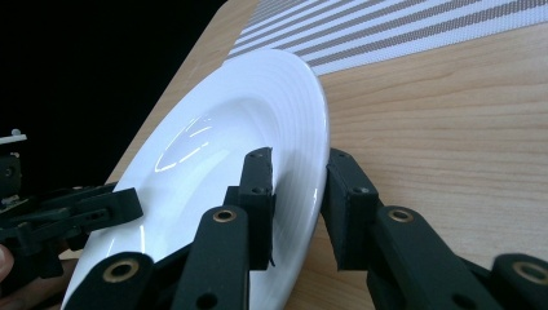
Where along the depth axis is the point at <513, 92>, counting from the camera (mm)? 148 millimeters
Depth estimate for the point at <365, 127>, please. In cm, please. 19.6 centimeters
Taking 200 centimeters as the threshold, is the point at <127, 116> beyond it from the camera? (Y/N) N
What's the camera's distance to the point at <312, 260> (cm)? 16.7 centimeters
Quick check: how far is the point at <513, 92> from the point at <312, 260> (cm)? 14.3 centimeters
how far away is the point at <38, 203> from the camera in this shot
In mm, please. 228 millimeters
